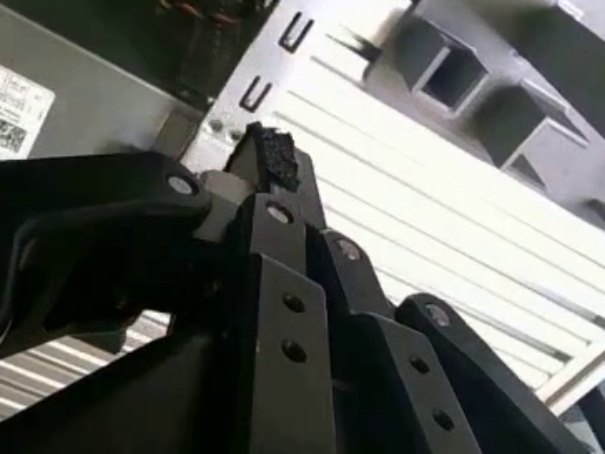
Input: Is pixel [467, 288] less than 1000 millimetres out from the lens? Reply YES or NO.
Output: YES
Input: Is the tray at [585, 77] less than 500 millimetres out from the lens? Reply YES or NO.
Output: YES
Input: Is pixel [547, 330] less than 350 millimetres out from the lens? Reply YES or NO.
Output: NO
